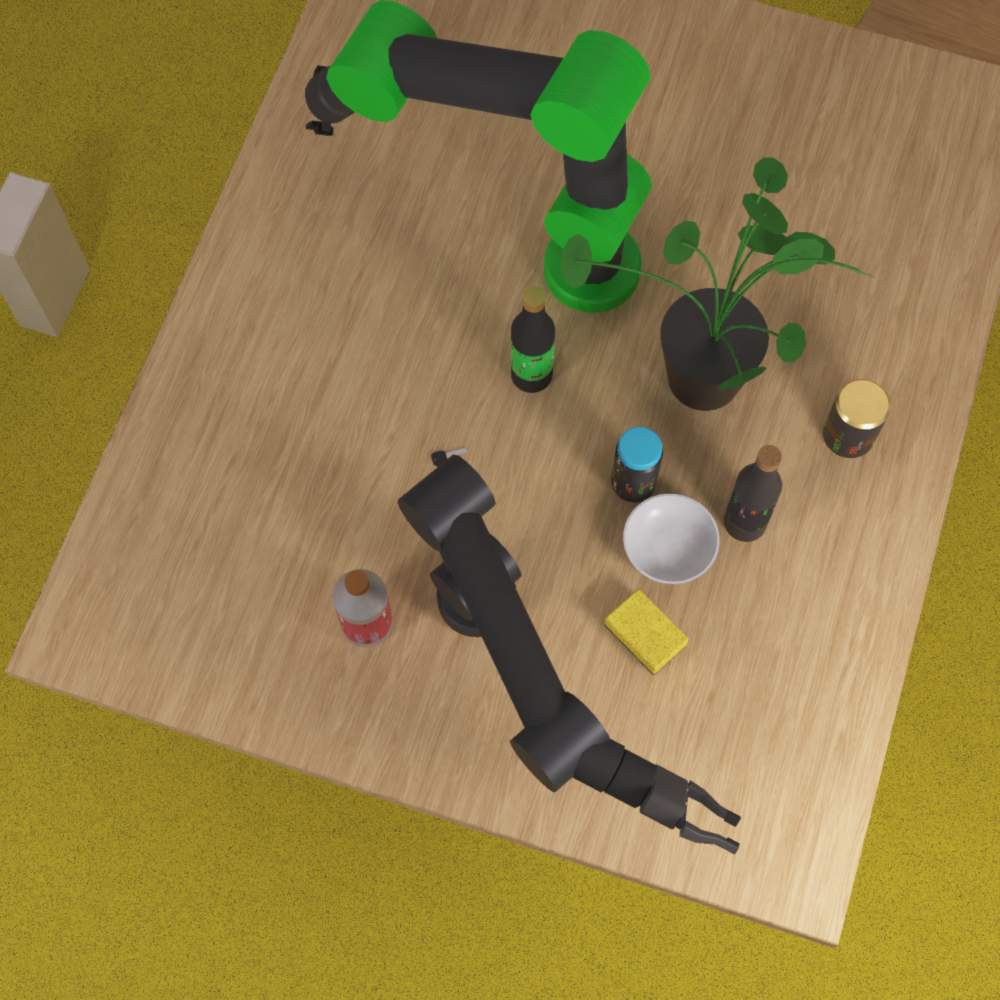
### Find the depth of pixel (456, 42). [meters]
2.16 m.

### How far off is the can at pixel (856, 418) from whoever took this picture in meters?
2.25 m.

### Please tell me the depth of the sponge at pixel (646, 631) as seen from the camera. [meters]
2.23 m.

### Distance from camera: which is greater, the bottle at pixel (754, 496) or pixel (76, 985)?
Pixel (76, 985).

